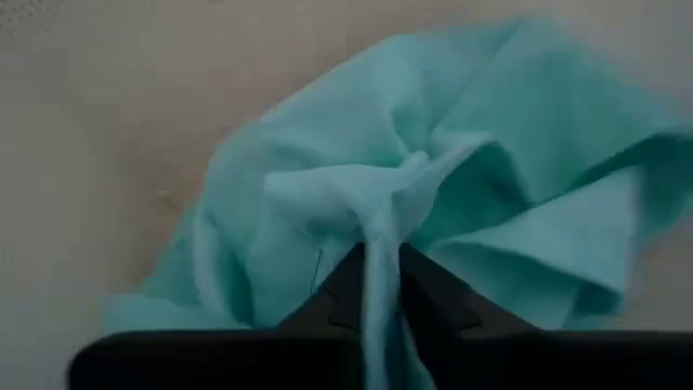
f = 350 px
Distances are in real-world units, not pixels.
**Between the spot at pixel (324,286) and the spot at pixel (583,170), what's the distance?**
approximately 151 mm

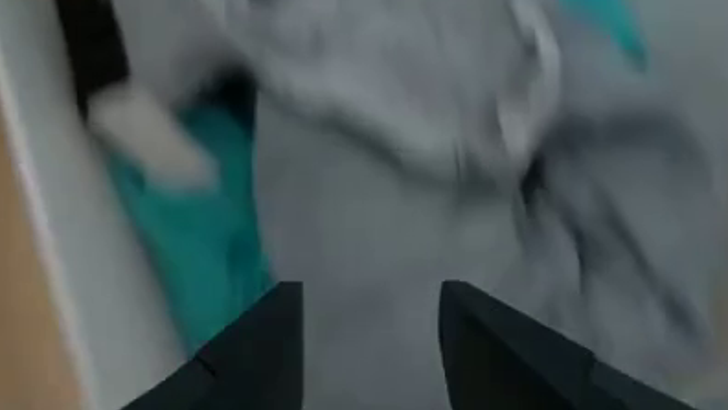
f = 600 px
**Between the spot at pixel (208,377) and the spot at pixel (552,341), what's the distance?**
approximately 45 mm

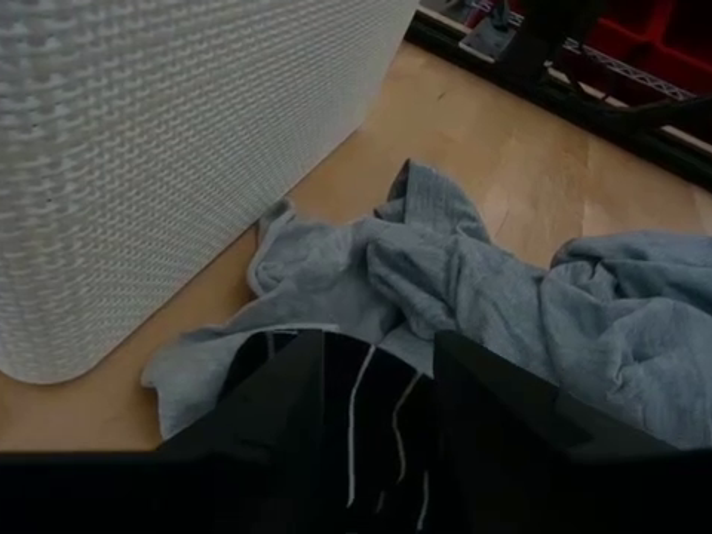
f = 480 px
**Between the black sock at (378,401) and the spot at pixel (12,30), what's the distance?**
approximately 158 mm

